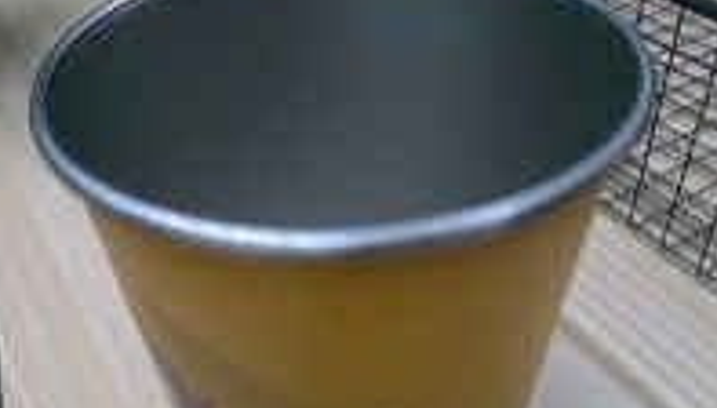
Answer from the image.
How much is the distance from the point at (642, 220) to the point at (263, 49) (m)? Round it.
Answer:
0.16
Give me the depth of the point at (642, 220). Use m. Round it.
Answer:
0.26
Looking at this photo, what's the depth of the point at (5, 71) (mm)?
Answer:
349
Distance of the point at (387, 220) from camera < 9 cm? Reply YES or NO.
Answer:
NO
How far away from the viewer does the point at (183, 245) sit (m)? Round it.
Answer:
0.08
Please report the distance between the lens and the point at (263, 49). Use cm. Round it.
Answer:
15
